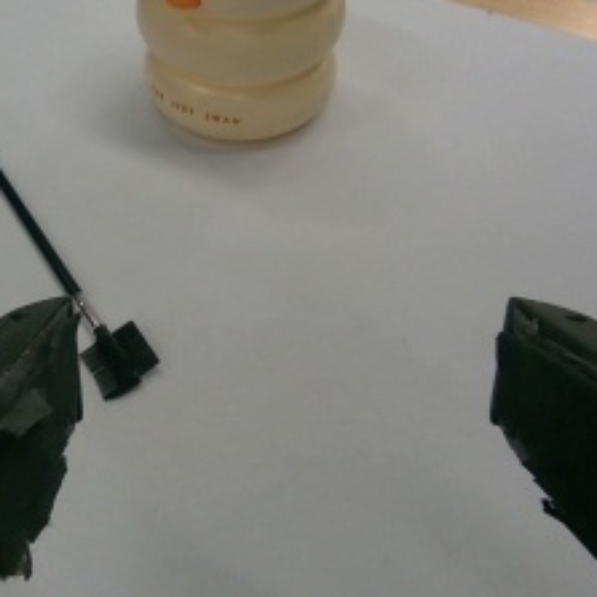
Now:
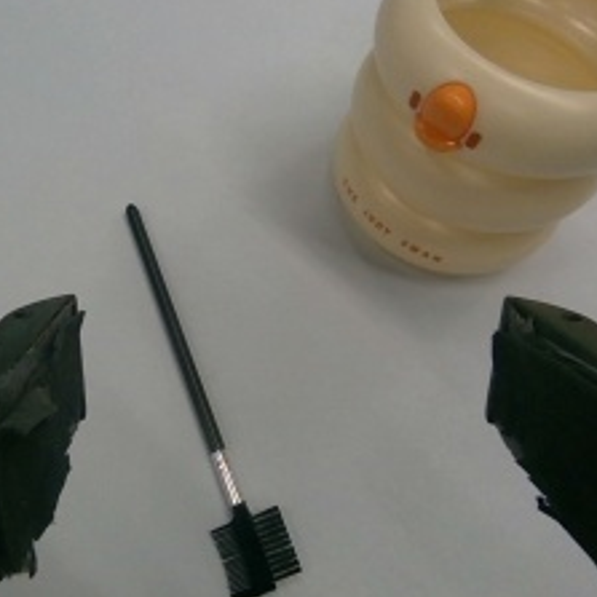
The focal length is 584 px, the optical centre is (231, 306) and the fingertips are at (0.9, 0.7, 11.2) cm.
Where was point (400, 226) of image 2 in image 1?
[201, 102]
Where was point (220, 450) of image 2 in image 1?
[77, 293]
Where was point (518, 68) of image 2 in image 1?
out of view
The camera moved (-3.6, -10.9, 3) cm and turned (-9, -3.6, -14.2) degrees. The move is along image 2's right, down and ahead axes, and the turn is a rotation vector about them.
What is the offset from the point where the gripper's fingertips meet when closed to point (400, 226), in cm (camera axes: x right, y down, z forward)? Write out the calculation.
Match in image 1: (201, 102)
Lens distortion: small
Corrected for the turn = (201, 102) rotated by (9, 3.6, 14.2) degrees = (303, -4)
Shift in y = -4 − 226 = -230 px
Pixels from centre = -4 − 306 = -310 px
Depth = (focal length × move down − pixels from centre × move ahead) ÷ shift = (584 × (-10.9) − (-310) × 3) ÷ (-230) = (-6365.6 − (-930)) ÷ (-230) = -5435.6 ÷ (-230) = 23.6 cm
Right of the camera = (x − centre x) × depth ÷ focal length = (400 − 231) × 23.6 ÷ 584 = 6.8 cm
Down from the camera = (y − centre y) × depth ÷ focal length = (226 − 306) × 23.6 ÷ 584 = -3.2 cm
From the fingertips = (right, down, depth) − fingertips = (6.8, -3.2, 23.6) − (0.9, 0.7, 11.2) = (5.9, -3.9, 12.4) cm
Would the fingertips close on that exact spot? no
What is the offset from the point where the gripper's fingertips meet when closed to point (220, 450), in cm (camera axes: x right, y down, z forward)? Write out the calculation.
Match in image 1: (77, 293)
Lens distortion: small
Corrected for the turn = (77, 293) rotated by (9, 3.6, 14.2) degrees = (132, 168)
Shift in y = 168 − 450 = -282 px
Pixels from centre = 168 − 306 = -138 px
Depth = (focal length × move down − pixels from centre × move ahead) ÷ shift = (584 × (-10.9) − (-138) × 3) ÷ (-282) = (-6365.6 − (-414)) ÷ (-282) = -5951.6 ÷ (-282) = 21.1 cm
Right of the camera = (x − centre x) × depth ÷ focal length = (220 − 231) × 21.1 ÷ 584 = -0.4 cm
Down from the camera = (y − centre y) × depth ÷ focal length = (450 − 306) × 21.1 ÷ 584 = 5.2 cm
From the fingertips = (right, down, depth) − fingertips = (-0.4, 5.2, 21.1) − (0.9, 0.7, 11.2) = (-1.3, 4.5, 9.9) cm
Would the fingertips close on that exact spot? no
